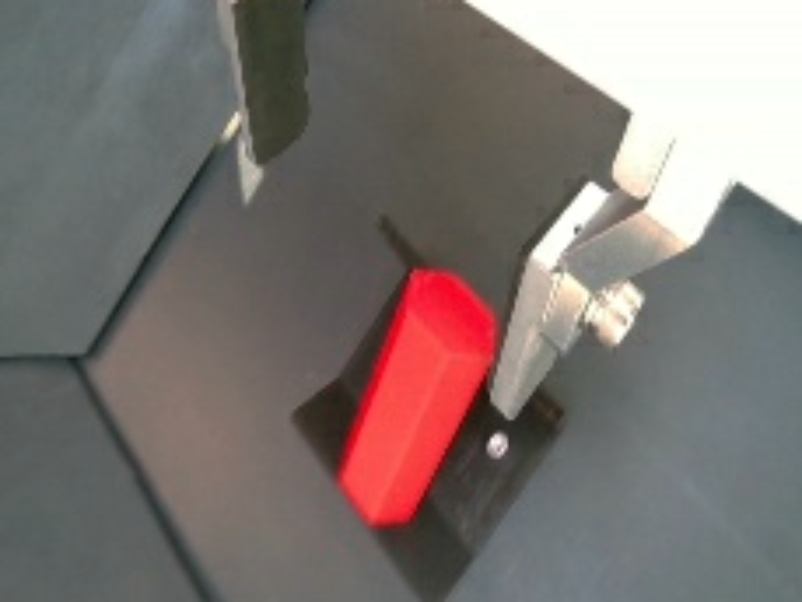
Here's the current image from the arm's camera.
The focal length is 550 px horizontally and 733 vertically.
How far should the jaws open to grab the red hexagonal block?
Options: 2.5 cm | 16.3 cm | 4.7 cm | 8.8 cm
4.7 cm

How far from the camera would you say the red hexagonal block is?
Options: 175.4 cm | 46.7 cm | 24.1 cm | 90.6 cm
24.1 cm

